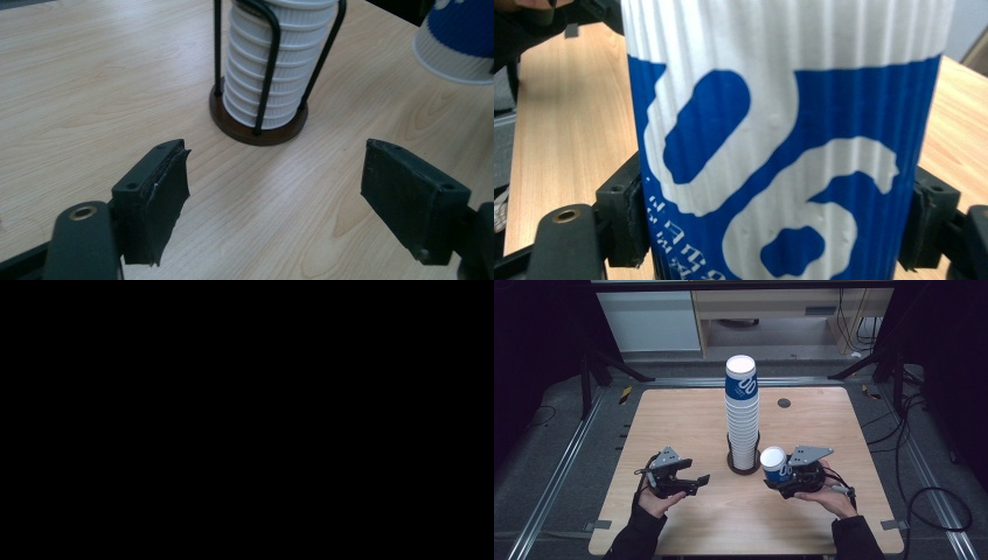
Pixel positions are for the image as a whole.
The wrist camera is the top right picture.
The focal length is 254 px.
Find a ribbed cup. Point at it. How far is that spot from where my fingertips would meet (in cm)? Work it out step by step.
Where the fingertips would meet: at (760, 154), depth ≈ 11.2 cm
Ribbed cup: at (774, 145), depth ≈ 4.6 cm
Forward = object depth - fingertip depth = 4.6 - 11.2 = -6.6 cm
Right of the fingertips ≈ -0.3 cm
Down from the fingertips ≈ -0.6 cm
Total distance = √(forward² + right² + down²) = √((-6.6)² + (-0.3)² + (-0.6)²) = 6.6 cm
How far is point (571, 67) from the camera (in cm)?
35.7
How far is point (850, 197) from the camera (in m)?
0.05
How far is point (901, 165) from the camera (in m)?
0.05
